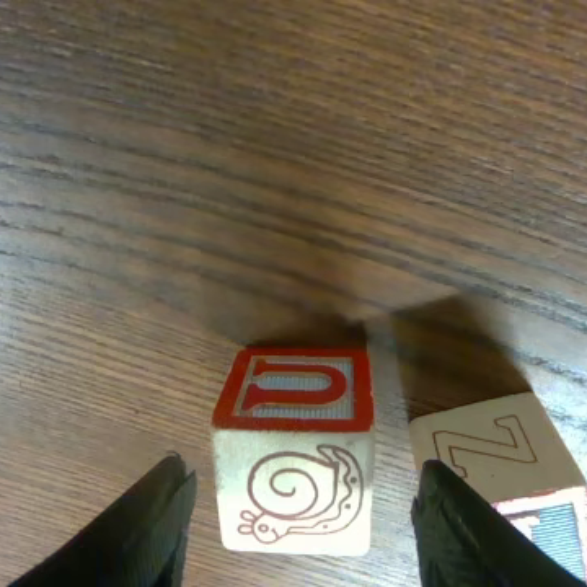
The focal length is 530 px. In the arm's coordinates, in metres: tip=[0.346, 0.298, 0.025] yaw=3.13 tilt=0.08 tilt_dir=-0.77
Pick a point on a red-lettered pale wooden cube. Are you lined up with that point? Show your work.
Red-lettered pale wooden cube: at (292, 424)
Spot straight below the gripper: (299, 485)
Gap right in the image ≈ -0.001 m
Gap up in the image ≈ 0.011 m
Image right, in the arm's axes = (cos(yaw), sin(yaw)) = (cos(3.13), sin(3.13)) = (-1.000, 0.012)
Image up, in the arm's axes = (-sin(yaw), cos(yaw)) = (-0.012, -1.000)
Move = gap right * image right + gap up * image up = -0.001 * (-1.000, 0.012) + 0.011 * (-0.012, -1.000) = (0.001, -0.011) m
Goal = tip + move = (0.346, 0.298) + (0.001, -0.011) = (0.347, 0.287) m
Distance to move = sqrt(0.001^2 + (-0.011)^2) = 0.011 m
Lined up (within 0.02 m)? 0.011 < 0.02, so yes
